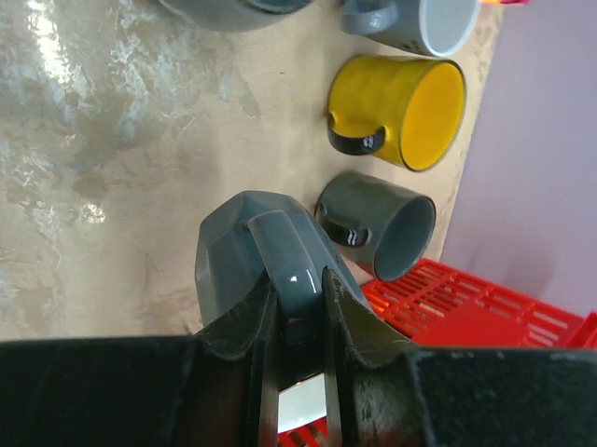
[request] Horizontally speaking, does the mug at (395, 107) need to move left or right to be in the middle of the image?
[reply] Left
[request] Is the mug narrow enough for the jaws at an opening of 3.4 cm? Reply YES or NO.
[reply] NO
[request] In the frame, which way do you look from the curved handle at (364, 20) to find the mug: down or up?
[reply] Down
